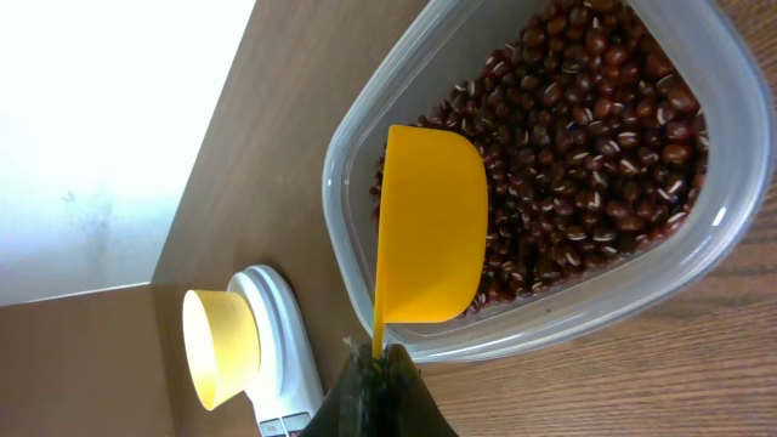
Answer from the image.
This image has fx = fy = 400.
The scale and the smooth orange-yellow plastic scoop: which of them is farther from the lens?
The scale is more distant.
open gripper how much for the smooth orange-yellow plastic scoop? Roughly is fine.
Something like 3 centimetres.
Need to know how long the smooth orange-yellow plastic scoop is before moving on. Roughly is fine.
I'd guess 5 centimetres.
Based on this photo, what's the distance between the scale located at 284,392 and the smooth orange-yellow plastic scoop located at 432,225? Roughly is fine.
Approximately 35 centimetres.
